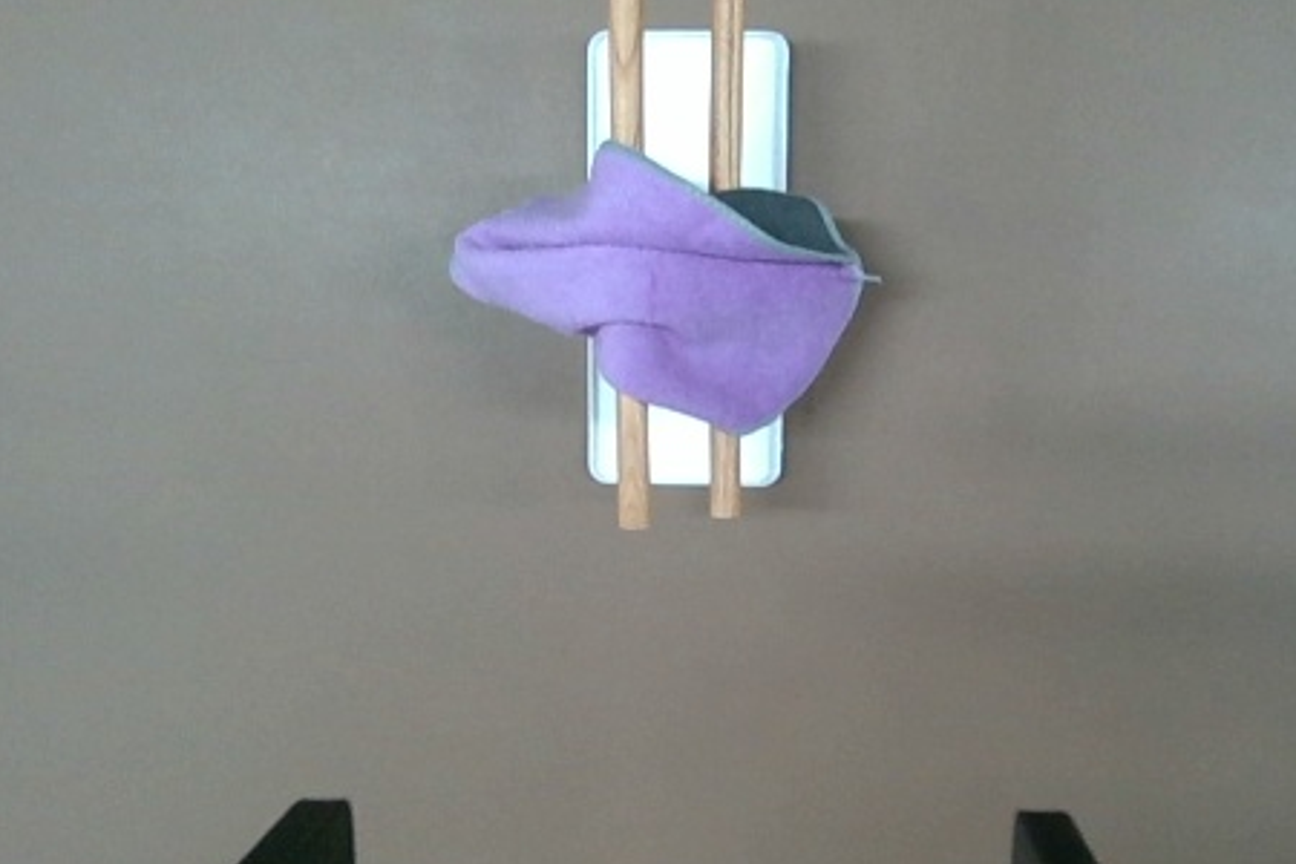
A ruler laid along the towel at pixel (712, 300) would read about 0.165 m.
